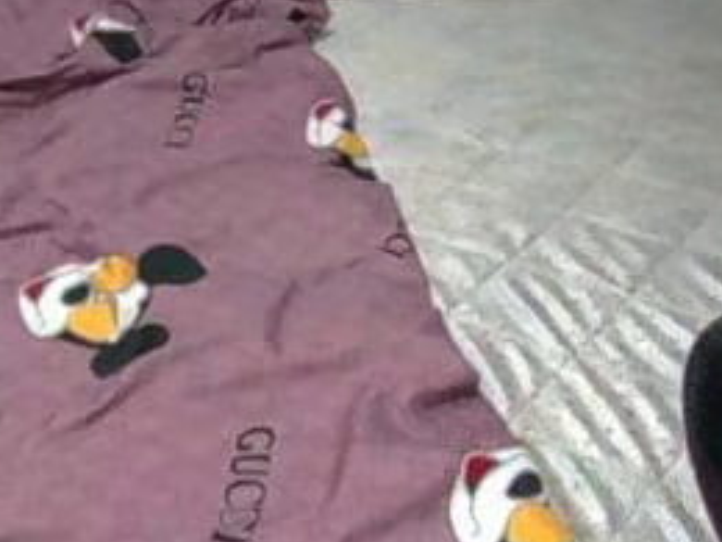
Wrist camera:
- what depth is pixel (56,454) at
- About 25.3 inches from the camera.
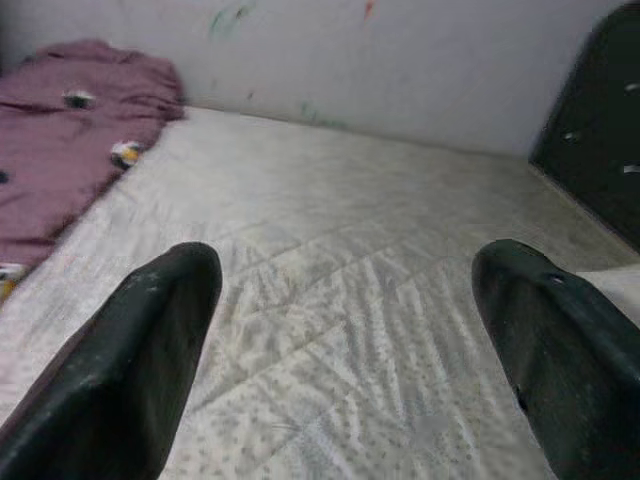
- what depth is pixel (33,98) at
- About 40.3 inches from the camera.
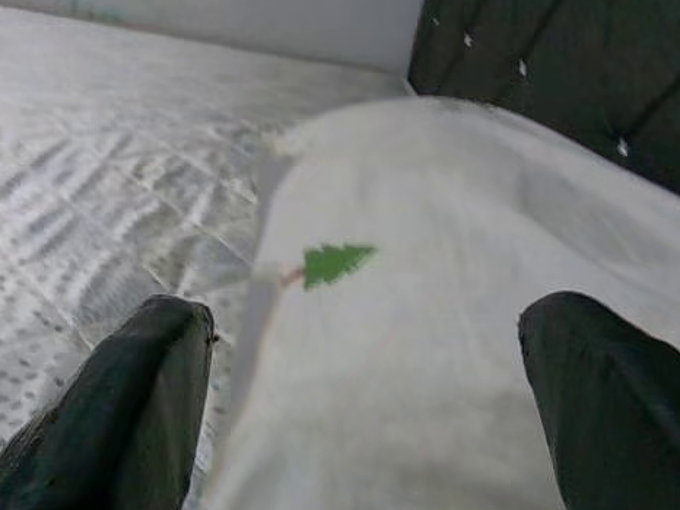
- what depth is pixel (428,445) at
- About 9.9 inches from the camera.
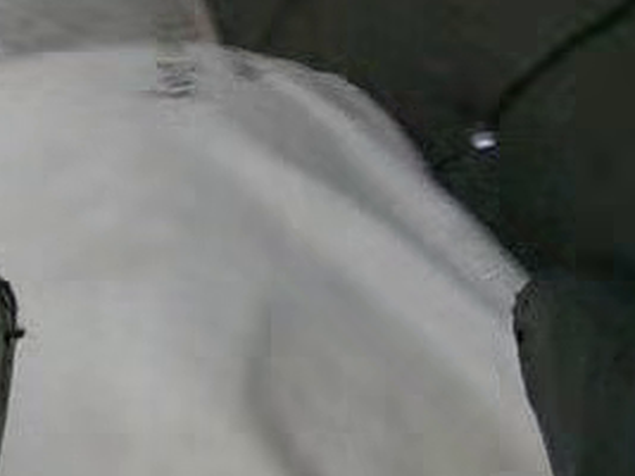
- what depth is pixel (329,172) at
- About 16.9 inches from the camera.
